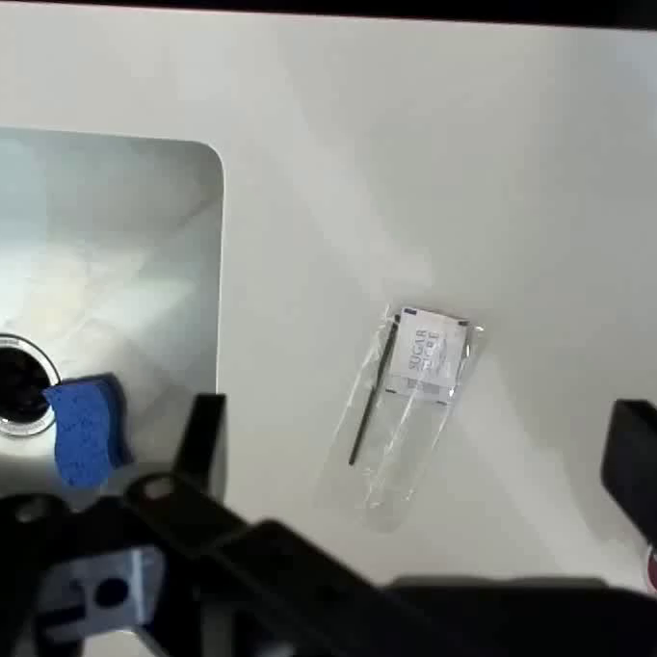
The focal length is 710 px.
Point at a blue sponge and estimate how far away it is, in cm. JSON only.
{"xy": [85, 433], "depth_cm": 74.5}
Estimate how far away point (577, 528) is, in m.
0.502
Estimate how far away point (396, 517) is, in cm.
53.0
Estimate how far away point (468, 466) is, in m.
0.505
